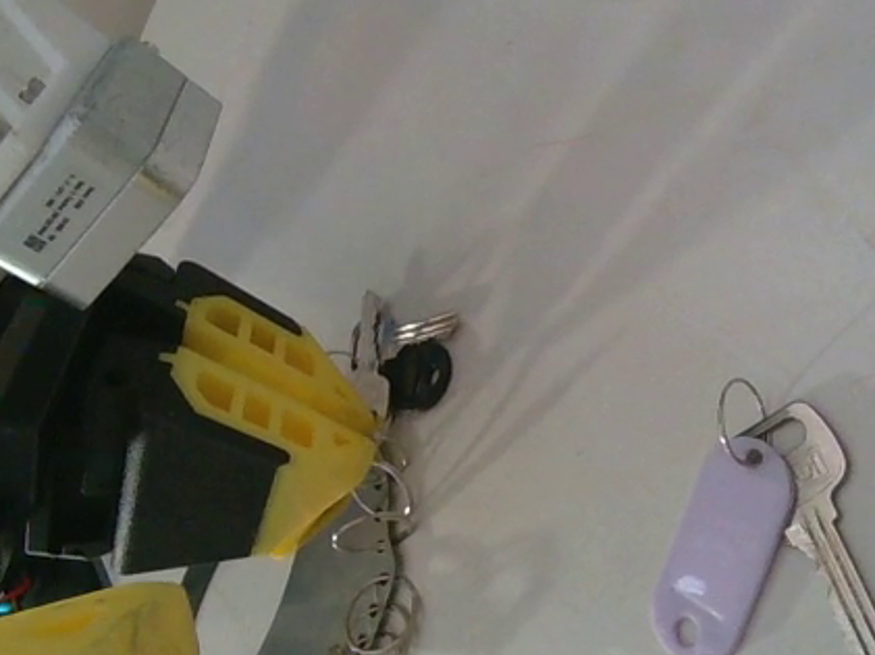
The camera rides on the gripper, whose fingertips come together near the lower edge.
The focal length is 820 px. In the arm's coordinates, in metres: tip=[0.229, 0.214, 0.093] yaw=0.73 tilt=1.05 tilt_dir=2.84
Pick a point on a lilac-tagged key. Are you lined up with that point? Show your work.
Lilac-tagged key: at (722, 547)
Spot straight below the gripper: (836, 636)
Error right in the picture ≈ -0.022 m
Error up in the picture ≈ 0.018 m
Picture right, in the arm's axes = (cos(yaw), sin(yaw)) = (cos(0.73), sin(0.73)) = (0.745, 0.667)
Picture up, in the arm's axes = (-sin(yaw), cos(yaw)) = (-0.667, 0.745)
Move = error right × picture right + error up × picture up = -0.022 × (0.745, 0.667) + 0.018 × (-0.667, 0.745) = (-0.028, -0.001) m
Goal = tip + move = (0.229, 0.214) + (-0.028, -0.001) = (0.201, 0.213) m
Length of the move = √((-0.028)² + (-0.001)²) = 0.028 m
Lined up (within 0.02 m)? 0.028 ≥ 0.02, so no
